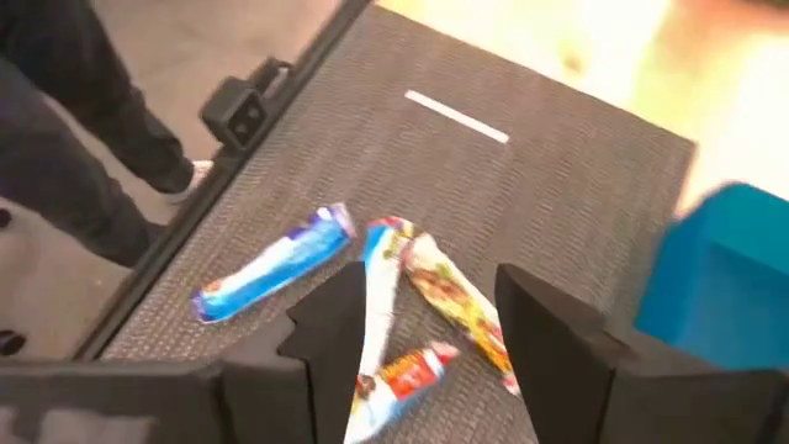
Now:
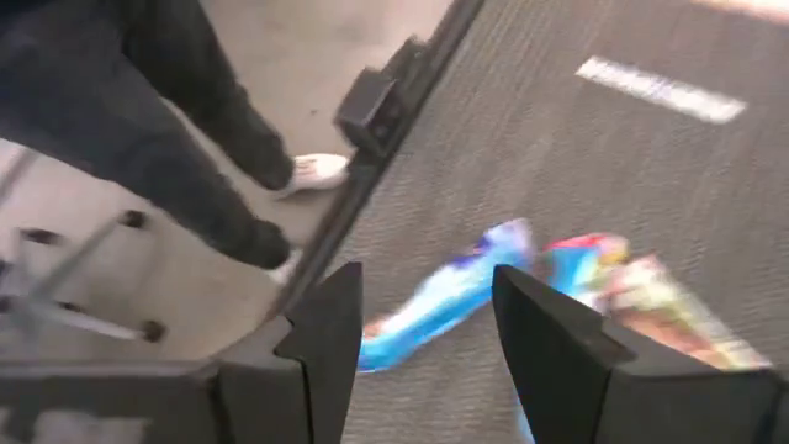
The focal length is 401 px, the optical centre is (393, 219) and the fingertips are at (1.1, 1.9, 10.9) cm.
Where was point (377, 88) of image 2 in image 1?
[238, 93]
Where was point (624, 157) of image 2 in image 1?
[429, 163]
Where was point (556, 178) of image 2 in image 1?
[378, 176]
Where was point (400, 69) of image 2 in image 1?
[261, 80]
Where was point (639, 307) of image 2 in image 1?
[419, 269]
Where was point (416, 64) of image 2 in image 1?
[279, 78]
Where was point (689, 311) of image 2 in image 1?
[450, 273]
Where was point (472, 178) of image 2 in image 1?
[315, 172]
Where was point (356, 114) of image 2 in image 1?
[218, 112]
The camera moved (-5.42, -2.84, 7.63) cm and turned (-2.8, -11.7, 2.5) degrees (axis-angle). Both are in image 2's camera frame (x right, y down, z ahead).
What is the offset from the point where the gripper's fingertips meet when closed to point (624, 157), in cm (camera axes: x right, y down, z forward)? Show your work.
Same point in image 1: (429, 163)
Lens distortion: small
Without the rotation = (429, 163) rotated by (2.8, 11.7, -2.5) degrees = (512, 137)
Disparity in x = 512 - 624 = -112 px
Pixels from centre = 512 - 393 = 119 px
Depth = (focal length * move right - pixels from centre * move ahead) / disparity = (401 * (-5.42) - 119 * 7.63) / (-112) = (-2173.42 - 907.97) / (-112) = -3081.39 / (-112) = 27.5 cm
Right of the camera ≈ 16.0 cm
Down from the camera ≈ -4.3 cm
From the fingertips = (right, down, depth) - fingertips = (16.0, -4.3, 27.5) - (1.1, 1.9, 10.9) = (14.9, -6.2, 16.6) cm
Between the fingers? no
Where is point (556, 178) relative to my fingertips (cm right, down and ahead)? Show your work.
Same point in image 1: (378, 176)
Lens distortion: small
Without the rotation = (378, 176) rotated by (2.8, 11.7, -2.5) degrees = (458, 154)
Disparity in x = 458 - 556 = -98 px
Pixels from centre = 458 - 393 = 65 px
Depth = (focal length * move right - pixels from centre * move ahead) / disparity = (401 * (-5.42) - 65 * 7.63) / (-98) = (-2173.42 - 495.95) / (-98) = -2669.37 / (-98) = 27.2 cm
Right of the camera = (x - centre x) * depth / focal length = (556 - 393) * 27.2 / 401 = 11.1 cm
Down from the camera = (y - centre y) * depth / focal length = (178 - 219) * 27.2 / 401 = -2.8 cm
From the fingertips = (right, down, depth) - fingertips = (11.1, -2.8, 27.2) - (1.1, 1.9, 10.9) = (10.0, -4.7, 16.3) cm
Between the fingers? no
